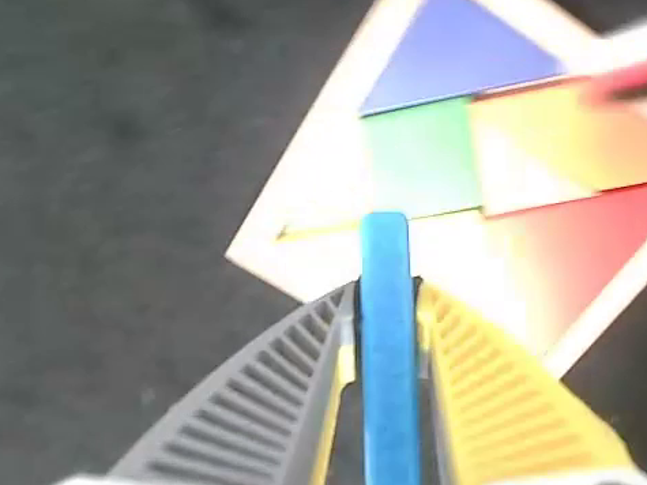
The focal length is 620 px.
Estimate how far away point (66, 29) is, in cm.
19.1
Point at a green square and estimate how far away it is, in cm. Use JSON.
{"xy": [424, 172], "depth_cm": 19.7}
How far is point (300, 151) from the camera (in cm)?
20.0
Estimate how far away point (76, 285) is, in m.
0.225
